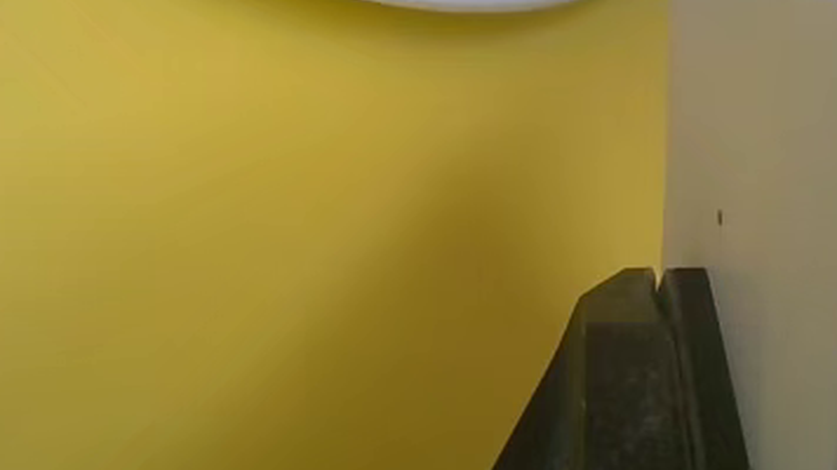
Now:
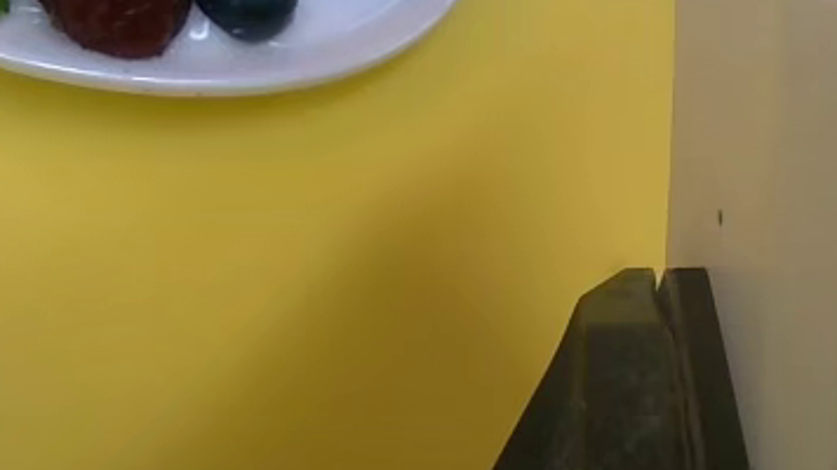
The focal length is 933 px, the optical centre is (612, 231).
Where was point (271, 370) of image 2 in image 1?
[545, 248]
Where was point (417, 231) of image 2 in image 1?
[647, 136]
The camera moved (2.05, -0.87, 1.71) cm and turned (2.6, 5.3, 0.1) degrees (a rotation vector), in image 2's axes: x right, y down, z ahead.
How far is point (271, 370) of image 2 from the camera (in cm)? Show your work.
Same point in image 1: (545, 248)
Lens distortion: small
With the camera's turn undone = (545, 248) rotated by (-2.6, -5.3, -0.1) degrees = (457, 291)
Shift in x = 457 - 271 = 186 px
Pixels from centre = 457 - 612 = -155 px
Depth = (focal length · move right - pixels from centre · move ahead) / shift = (933 · 2.05 - (-155) · 1.71) / 186 = (1912.65 - (-265.05)) / 186 = 2177.7 / 186 = 11.7 cm
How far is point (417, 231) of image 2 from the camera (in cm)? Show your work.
Same point in image 1: (647, 136)
Lens distortion: small
With the camera's turn undone = (647, 136) rotated by (-2.6, -5.3, -0.1) degrees = (561, 179)
Shift in x = 561 - 417 = 144 px
Pixels from centre = 561 - 612 = -51 px
Depth = (focal length · move right - pixels from centre · move ahead) / shift = (933 · 2.05 - (-51) · 1.71) / 144 = (1912.65 - (-87.21)) / 144 = 1999.86 / 144 = 13.9 cm
